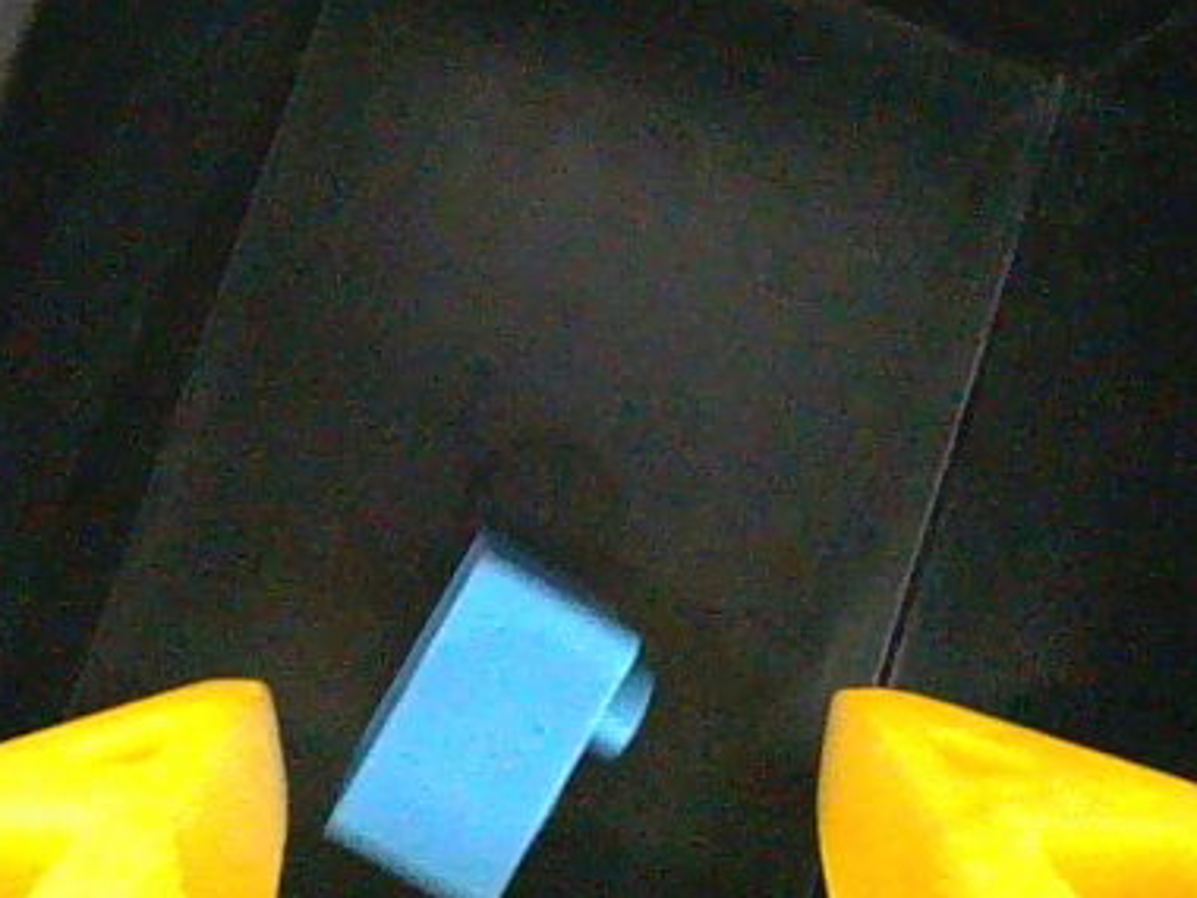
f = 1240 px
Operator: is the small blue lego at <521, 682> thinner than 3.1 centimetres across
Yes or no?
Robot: Yes
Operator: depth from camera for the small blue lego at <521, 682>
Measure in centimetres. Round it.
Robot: About 13 centimetres.
